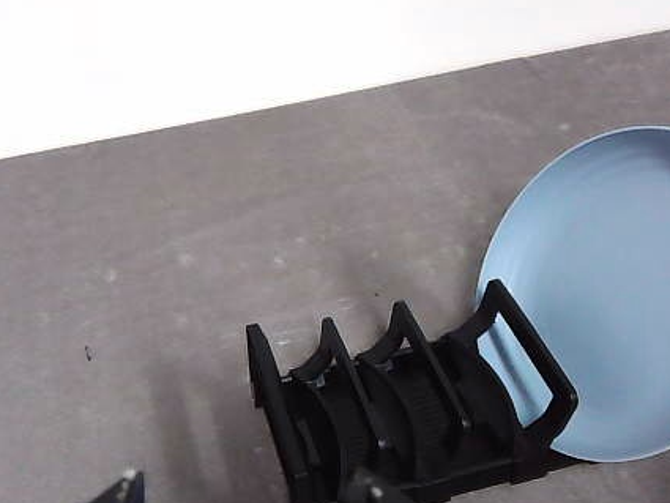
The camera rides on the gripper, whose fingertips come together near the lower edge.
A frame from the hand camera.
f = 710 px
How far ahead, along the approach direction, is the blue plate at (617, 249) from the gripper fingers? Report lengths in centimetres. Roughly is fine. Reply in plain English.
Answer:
The axial distance from the jaws to the blue plate is 34 centimetres.
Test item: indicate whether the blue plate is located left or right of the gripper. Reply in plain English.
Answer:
With the gripper as reference, the blue plate sits to the right.
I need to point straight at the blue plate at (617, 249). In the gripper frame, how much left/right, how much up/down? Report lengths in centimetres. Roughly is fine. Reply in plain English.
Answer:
Aligning the claw with the blue plate at (617, 249) in the gripper frame takes 24 centimetres to the right and 3 centimetres down.
